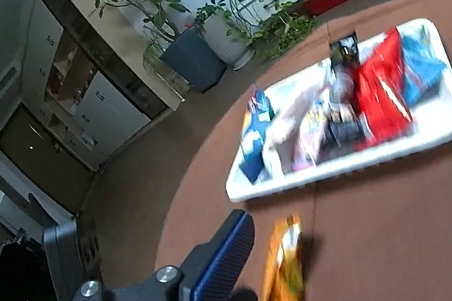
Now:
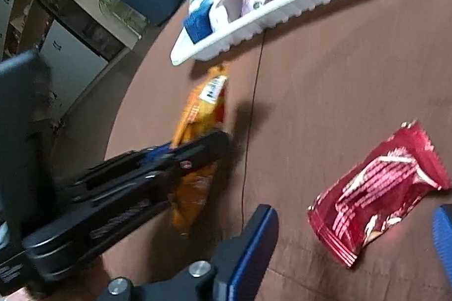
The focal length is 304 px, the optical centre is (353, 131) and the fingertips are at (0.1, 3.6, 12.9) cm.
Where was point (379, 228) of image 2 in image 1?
out of view
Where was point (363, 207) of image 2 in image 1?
out of view
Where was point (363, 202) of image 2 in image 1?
out of view
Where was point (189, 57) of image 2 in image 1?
[246, 196]
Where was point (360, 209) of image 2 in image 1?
out of view
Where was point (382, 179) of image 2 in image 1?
out of view
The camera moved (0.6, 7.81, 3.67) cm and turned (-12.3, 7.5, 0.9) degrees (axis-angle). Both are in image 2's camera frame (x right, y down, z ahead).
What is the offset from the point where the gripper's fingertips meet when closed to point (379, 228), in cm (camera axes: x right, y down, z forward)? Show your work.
In image 1: out of view, so can't triangulate
Depth by eye ≈ 12.6 cm
Right of the camera ≈ 1.1 cm
Down from the camera ≈ 4.2 cm
From the fingertips = (right, down, depth) - fingertips = (1.1, 4.2, 12.6) - (0.1, 3.6, 12.9) = (1.0, 0.6, -0.3) cm
Would closing now pinch that exact spot? yes
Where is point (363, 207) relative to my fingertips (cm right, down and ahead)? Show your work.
In image 1: out of view, so can't triangulate
Depth by eye ≈ 12.5 cm
Right of the camera = (x - centre x) · depth / focal length = (363 - 353) · 12.5 / 304 = 0.4 cm
Down from the camera = (y - centre y) · depth / focal length = (207 - 131) · 12.5 / 304 = 3.1 cm
From the fingertips = (right, down, depth) - fingertips = (0.4, 3.1, 12.5) - (0.1, 3.6, 12.9) = (0.3, -0.5, -0.4) cm
Would closing now pinch that exact spot? yes
